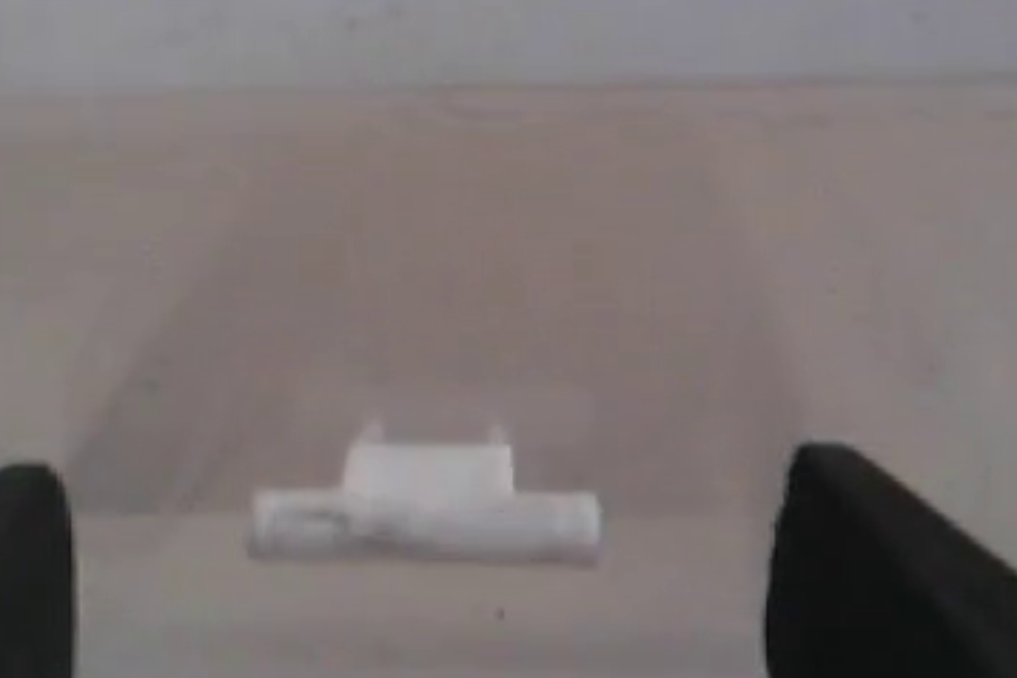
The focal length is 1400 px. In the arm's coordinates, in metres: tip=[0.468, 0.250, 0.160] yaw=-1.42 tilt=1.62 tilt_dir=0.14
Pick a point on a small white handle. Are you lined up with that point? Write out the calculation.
Small white handle: at (425, 519)
Where the gripper would land, going straight down: (425, 554)
Error right in the picture ≈ 0.000 m
Error up in the picture ≈ 0.002 m
Picture right, in the arm's axes = (cos(yaw), sin(yaw)) = (cos(-1.42), sin(-1.42)) = (0.150, -0.989)
Picture up, in the arm's axes = (-sin(yaw), cos(yaw)) = (0.989, 0.150)
Move = error right * picture right + error up * picture up = 0.000 * (0.150, -0.989) + 0.002 * (0.989, 0.150) = (0.002, 0.000) m
New position = tip + move = (0.468, 0.250) + (0.002, 0.000) = (0.470, 0.250) m
Length of the move = sqrt(0.002^2 + 0.000^2) = 0.002 m
Lined up (within 0.02 m)? 0.002 < 0.02, so yes
